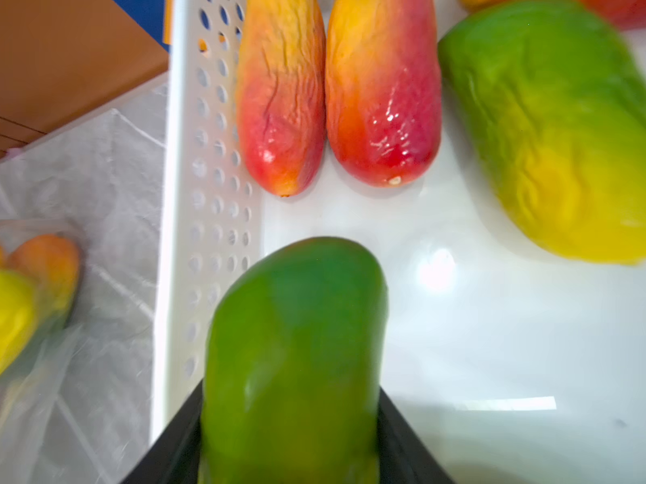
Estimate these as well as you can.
[INFO] the surface at (x=125, y=397) camera distance: 21cm
[INFO] closer to camera (the white basket @ (x=204, y=176) vs the green mango @ (x=296, y=335)): The green mango
[INFO] Euclidean the surface at (x=208, y=418)–the green mango @ (x=296, y=335): 3cm
[INFO] the surface at (x=208, y=418) camera range: 7cm
[INFO] point-to-point distance the white basket @ (x=204, y=176)–the surface at (x=78, y=112): 27cm
[INFO] the surface at (x=404, y=307)–the surface at (x=392, y=111) distance: 10cm
[INFO] camera-to-surface at (x=392, y=111) distance: 13cm
